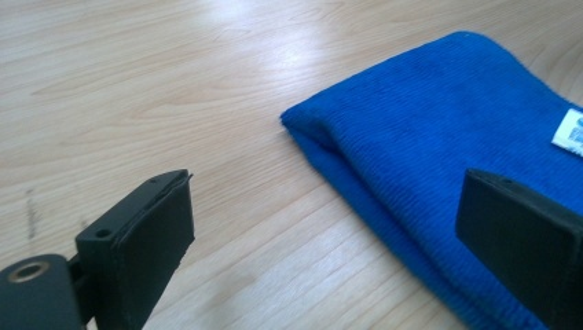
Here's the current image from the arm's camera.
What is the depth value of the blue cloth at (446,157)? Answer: 14.7 cm
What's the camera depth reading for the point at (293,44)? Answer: 23.5 cm
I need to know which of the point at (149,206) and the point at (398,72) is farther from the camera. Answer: The point at (398,72)
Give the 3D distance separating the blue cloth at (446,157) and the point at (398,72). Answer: 6.0 cm
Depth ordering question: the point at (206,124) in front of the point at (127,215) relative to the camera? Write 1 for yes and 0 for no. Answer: 0
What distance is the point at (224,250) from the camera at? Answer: 13.5 cm
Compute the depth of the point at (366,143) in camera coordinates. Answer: 14.3 cm
